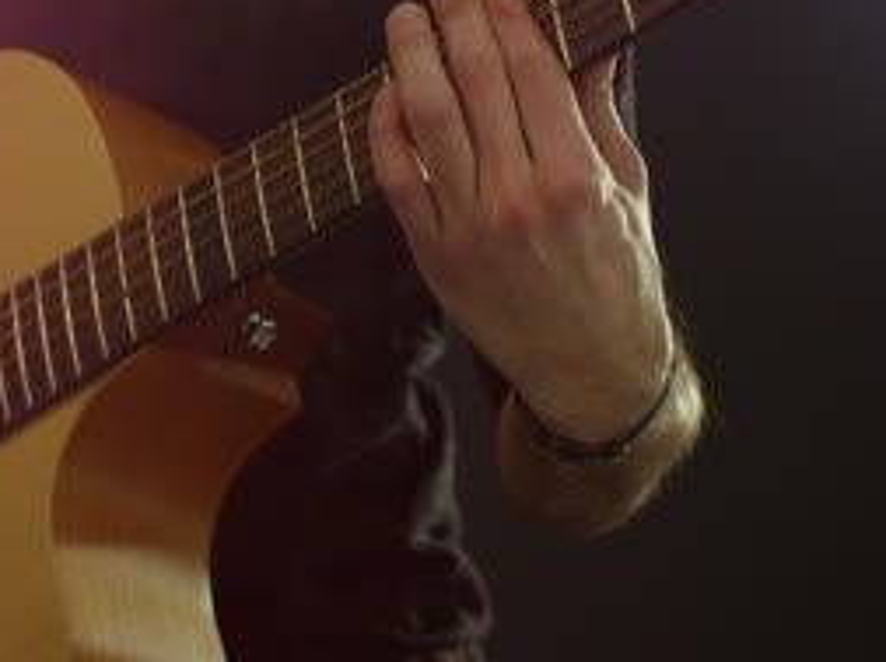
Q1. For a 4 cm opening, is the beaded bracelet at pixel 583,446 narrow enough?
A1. No

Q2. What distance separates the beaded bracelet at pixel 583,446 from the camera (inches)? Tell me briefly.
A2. In camera coordinates, the beaded bracelet at pixel 583,446 has a depth of 33.9 in.

